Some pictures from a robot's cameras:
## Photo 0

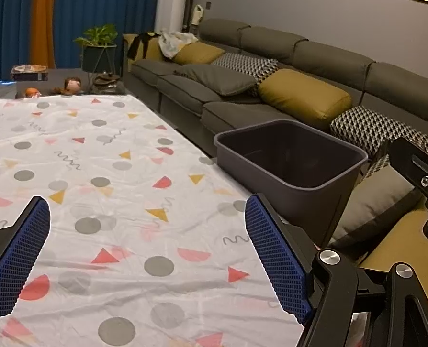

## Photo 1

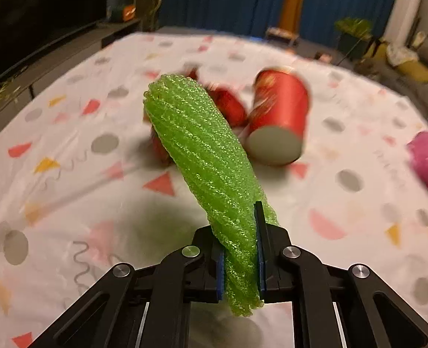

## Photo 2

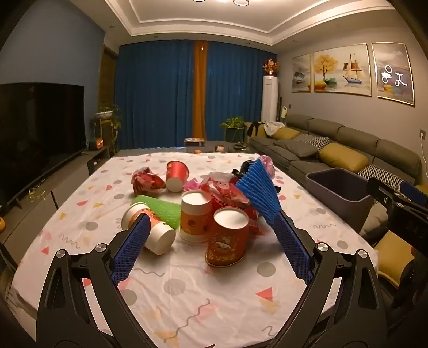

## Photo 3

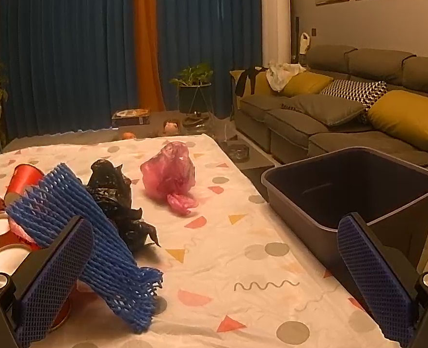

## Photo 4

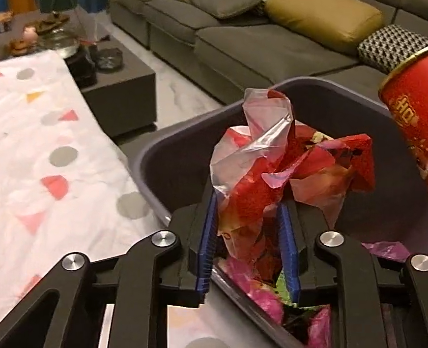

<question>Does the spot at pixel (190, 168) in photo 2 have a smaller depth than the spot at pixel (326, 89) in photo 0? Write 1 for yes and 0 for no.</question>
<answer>1</answer>
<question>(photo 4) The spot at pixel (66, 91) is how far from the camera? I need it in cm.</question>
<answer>35.7 cm</answer>
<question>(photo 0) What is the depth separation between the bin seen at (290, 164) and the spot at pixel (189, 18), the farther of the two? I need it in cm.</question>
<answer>259.7 cm</answer>
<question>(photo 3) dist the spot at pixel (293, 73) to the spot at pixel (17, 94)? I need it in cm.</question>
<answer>304.0 cm</answer>
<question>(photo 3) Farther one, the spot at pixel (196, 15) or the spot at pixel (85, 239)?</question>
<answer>the spot at pixel (196, 15)</answer>
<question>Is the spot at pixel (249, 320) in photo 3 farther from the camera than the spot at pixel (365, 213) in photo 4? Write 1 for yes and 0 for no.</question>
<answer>0</answer>
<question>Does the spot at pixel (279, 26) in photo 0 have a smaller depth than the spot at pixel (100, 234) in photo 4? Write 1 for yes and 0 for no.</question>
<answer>0</answer>
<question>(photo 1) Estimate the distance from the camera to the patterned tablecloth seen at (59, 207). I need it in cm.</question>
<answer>15.5 cm</answer>
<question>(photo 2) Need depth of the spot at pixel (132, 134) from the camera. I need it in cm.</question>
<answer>307.9 cm</answer>
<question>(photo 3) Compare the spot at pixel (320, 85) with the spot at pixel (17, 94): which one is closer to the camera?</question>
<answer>the spot at pixel (320, 85)</answer>
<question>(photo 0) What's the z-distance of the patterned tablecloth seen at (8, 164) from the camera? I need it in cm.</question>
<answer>36.6 cm</answer>
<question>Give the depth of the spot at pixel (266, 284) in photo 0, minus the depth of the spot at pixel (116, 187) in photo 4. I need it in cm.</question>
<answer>4.4 cm</answer>
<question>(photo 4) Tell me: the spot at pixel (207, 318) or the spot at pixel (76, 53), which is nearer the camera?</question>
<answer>the spot at pixel (207, 318)</answer>
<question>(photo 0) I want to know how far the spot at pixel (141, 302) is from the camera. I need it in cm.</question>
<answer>24.8 cm</answer>
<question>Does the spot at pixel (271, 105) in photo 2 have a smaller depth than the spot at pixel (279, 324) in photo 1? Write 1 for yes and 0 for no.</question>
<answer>0</answer>
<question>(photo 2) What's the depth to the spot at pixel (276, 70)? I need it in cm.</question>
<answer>288.7 cm</answer>
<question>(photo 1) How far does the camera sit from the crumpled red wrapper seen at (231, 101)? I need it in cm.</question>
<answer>17.2 cm</answer>
